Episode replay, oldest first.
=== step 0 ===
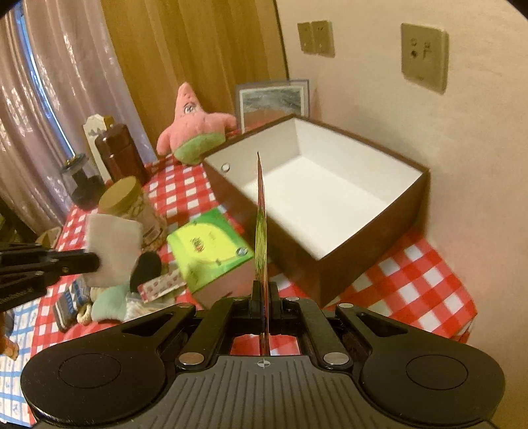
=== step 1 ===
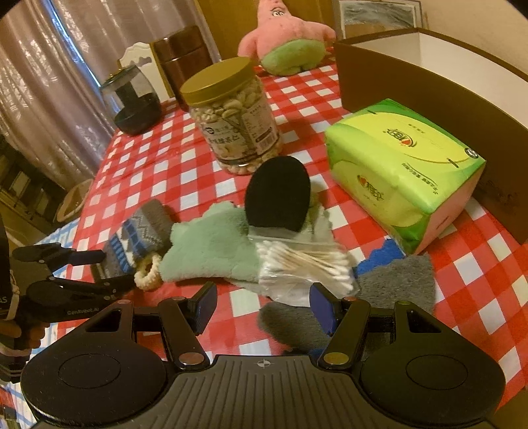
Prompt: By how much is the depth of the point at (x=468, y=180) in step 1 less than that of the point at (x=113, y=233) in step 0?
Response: 6.5 centimetres

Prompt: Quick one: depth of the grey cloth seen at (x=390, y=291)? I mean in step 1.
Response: 16.2 centimetres

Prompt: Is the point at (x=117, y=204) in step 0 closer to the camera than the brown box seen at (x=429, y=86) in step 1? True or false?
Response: false

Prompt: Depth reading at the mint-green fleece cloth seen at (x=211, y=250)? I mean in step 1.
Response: 22.6 centimetres

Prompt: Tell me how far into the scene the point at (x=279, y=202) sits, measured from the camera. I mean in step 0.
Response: 50.0 centimetres

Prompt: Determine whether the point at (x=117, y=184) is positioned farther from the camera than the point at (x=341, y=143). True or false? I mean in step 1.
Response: true

